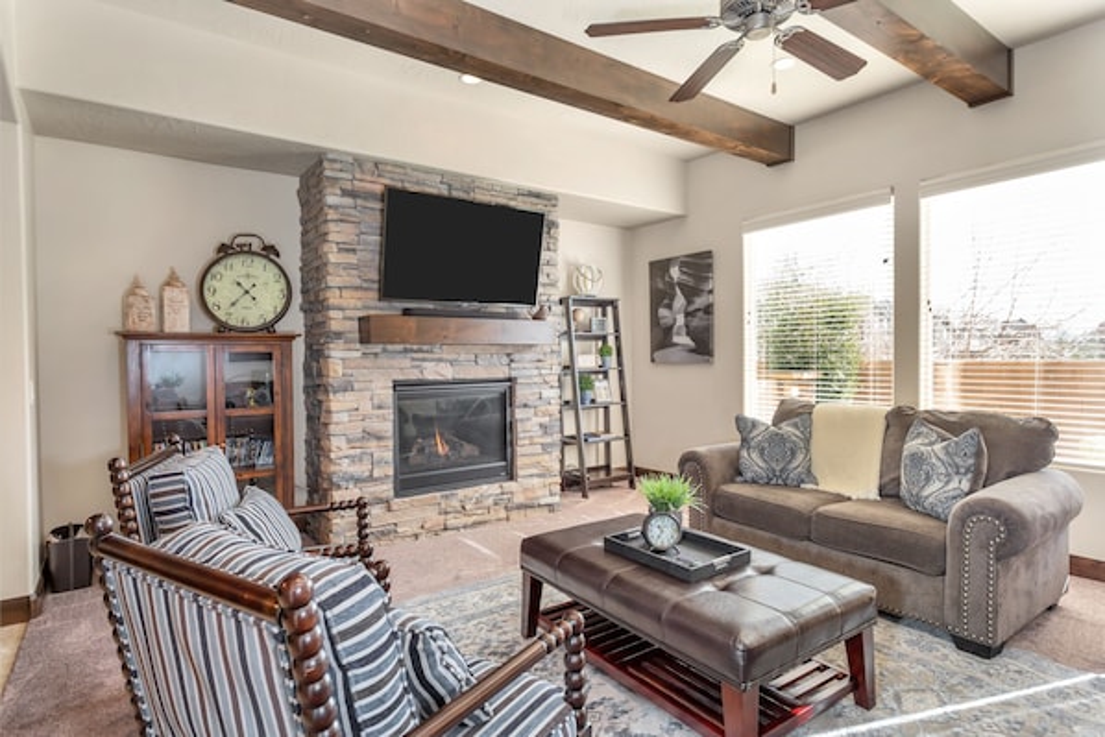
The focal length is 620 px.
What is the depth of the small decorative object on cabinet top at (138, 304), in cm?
369.9
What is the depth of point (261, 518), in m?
2.102
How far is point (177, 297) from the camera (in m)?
3.783
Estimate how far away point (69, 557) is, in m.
3.309
